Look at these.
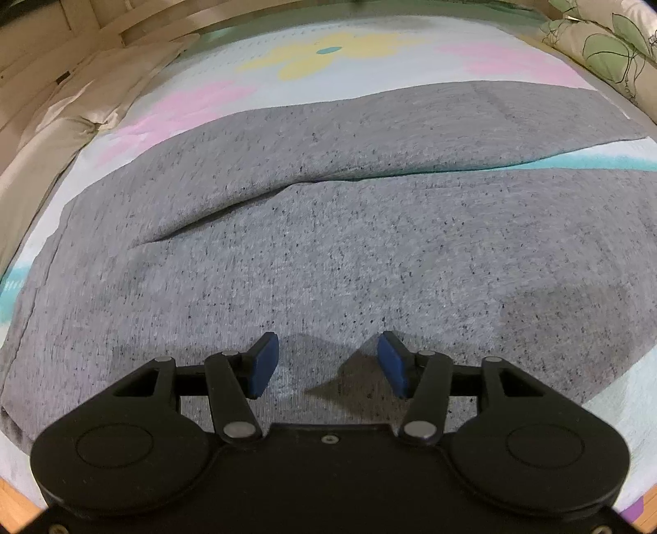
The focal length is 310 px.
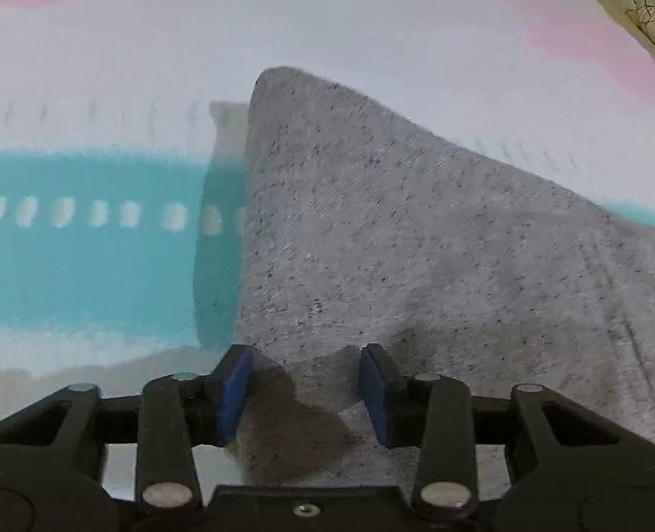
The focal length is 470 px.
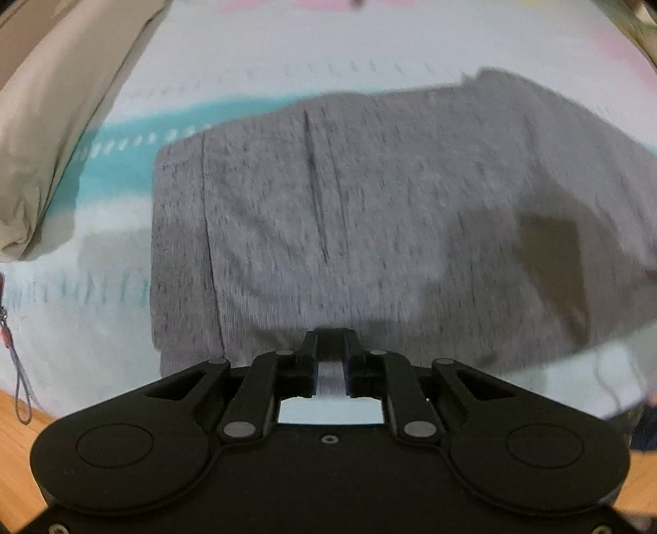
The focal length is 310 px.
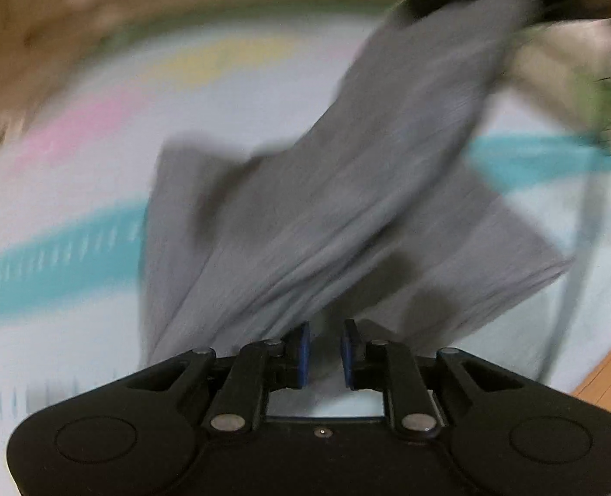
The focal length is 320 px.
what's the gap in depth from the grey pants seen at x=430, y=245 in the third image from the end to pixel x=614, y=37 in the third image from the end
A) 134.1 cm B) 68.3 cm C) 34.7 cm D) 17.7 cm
C

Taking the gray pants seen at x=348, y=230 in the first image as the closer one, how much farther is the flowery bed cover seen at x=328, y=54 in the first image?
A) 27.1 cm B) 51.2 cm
A

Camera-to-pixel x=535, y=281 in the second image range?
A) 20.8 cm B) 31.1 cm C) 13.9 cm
A

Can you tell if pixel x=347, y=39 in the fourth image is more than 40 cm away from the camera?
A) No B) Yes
B

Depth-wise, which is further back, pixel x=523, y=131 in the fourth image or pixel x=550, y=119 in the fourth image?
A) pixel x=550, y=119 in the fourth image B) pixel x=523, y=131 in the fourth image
A

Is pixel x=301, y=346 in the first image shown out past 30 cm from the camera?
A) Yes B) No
B

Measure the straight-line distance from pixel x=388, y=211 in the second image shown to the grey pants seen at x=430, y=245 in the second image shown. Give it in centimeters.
2.3 cm

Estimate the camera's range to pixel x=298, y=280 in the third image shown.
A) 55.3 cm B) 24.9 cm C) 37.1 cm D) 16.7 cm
D

